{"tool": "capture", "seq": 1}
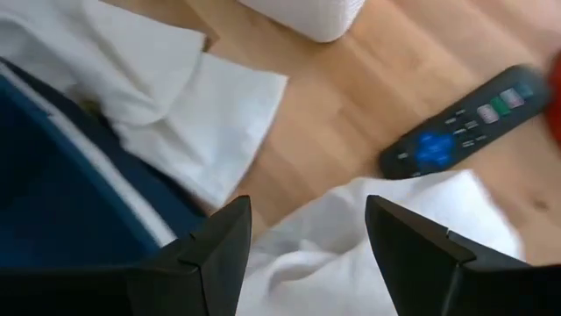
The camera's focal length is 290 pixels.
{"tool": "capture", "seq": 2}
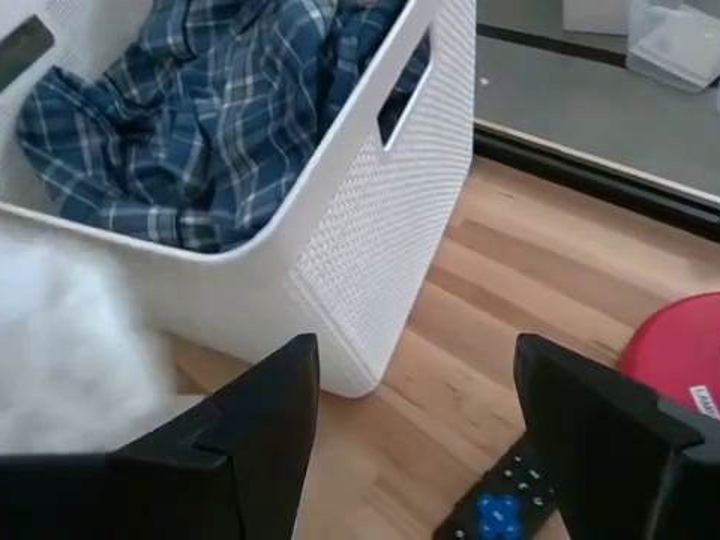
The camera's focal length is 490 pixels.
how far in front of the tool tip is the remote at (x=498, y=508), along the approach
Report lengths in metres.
0.12 m

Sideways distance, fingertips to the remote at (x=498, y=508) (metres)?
right: 0.06 m

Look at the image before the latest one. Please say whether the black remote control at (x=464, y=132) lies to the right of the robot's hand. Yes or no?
yes

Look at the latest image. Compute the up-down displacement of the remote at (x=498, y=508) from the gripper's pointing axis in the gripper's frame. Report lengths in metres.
down: 0.17 m

